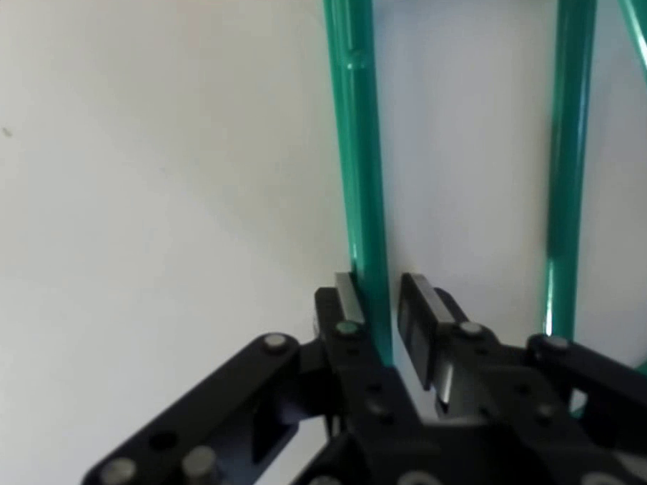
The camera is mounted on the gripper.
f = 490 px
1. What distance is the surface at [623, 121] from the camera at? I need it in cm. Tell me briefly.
Seen from the camera, the surface at [623, 121] lies at a depth of 15cm.
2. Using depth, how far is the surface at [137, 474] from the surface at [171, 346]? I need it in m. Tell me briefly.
The surface at [137, 474] and the surface at [171, 346] sit about 0.11m from each other.
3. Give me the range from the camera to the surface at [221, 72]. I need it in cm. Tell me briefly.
The camera sees the surface at [221, 72] at a depth of 15cm.
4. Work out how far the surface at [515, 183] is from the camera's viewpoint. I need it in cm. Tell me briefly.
From the viewpoint of this photo, the surface at [515, 183] is 16cm away.
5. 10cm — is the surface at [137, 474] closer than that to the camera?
yes
